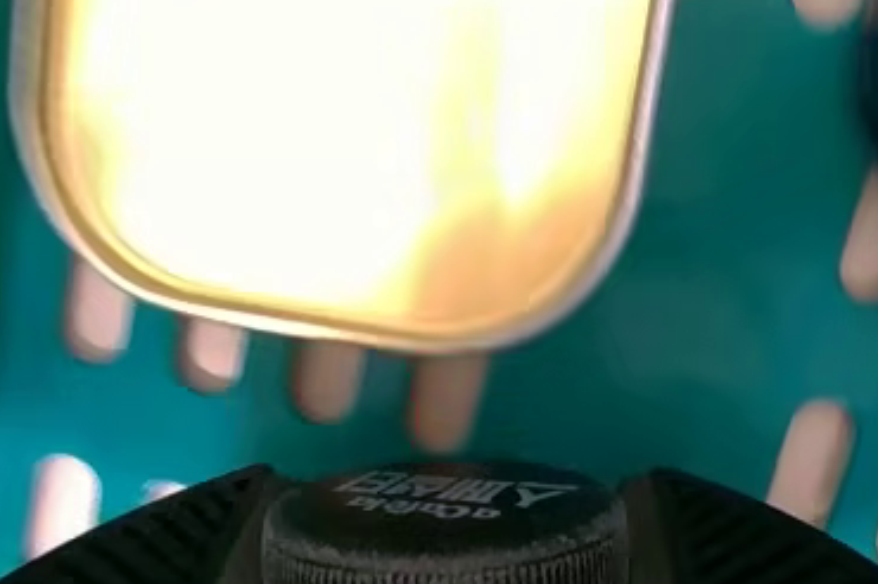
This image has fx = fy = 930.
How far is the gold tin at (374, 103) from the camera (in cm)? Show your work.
Physical span: about 5.7 cm
Opposite edges: (13, 103), (651, 103)
Span in pixels = 651 - 13 = 638 px
Distance = focal length * physical span / span in pixels = 930 * 5.7 / 638 = 8.3 cm
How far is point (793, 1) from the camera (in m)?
0.13
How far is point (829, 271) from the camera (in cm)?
13.5
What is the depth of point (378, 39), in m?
0.08
